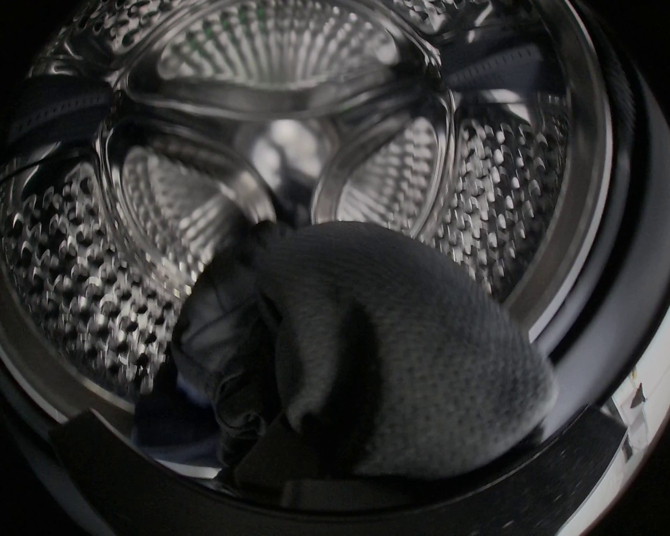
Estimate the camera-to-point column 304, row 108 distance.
~143 millimetres.

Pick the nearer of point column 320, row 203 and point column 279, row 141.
Point column 279, row 141.

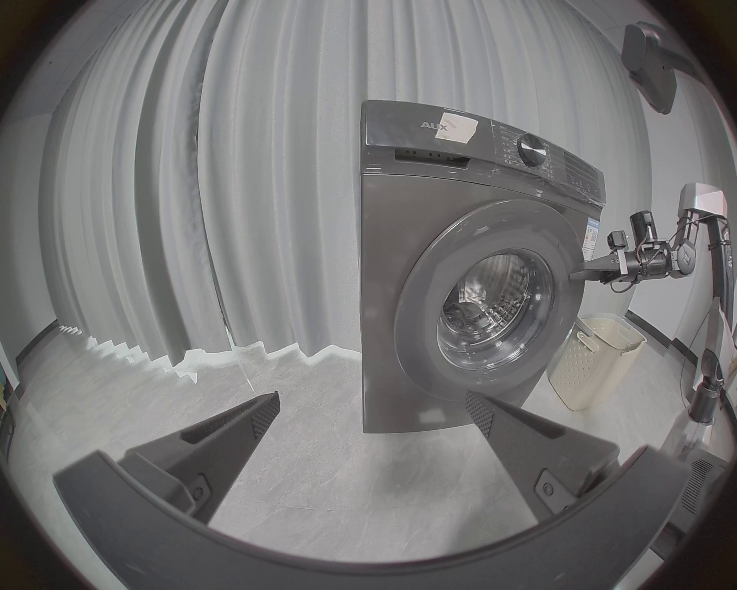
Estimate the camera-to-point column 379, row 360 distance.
~429 millimetres.

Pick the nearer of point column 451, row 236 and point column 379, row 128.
Point column 379, row 128.

